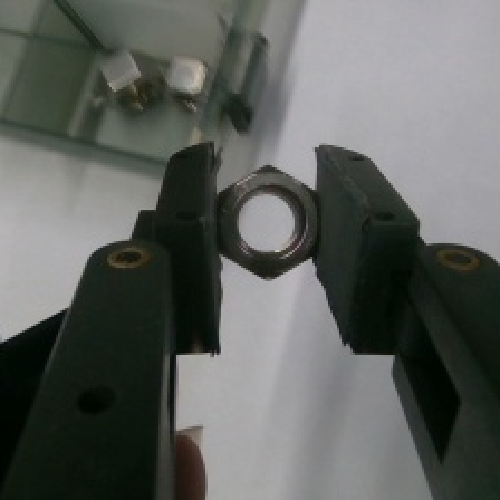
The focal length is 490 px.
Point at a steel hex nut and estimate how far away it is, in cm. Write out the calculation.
Location: (266, 181)
Endpoints: (241, 179), (294, 267)
Size in the image = √((294 - 241)² + (267 - 179)²) = 103 px
Physical size ≈ 2.1 cm
Depth = focal length × physical size / size in the image = 490 × 2.1 / 103 = 10.0 cm
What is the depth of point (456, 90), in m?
0.171
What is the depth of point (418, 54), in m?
0.175
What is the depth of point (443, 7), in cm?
17.6
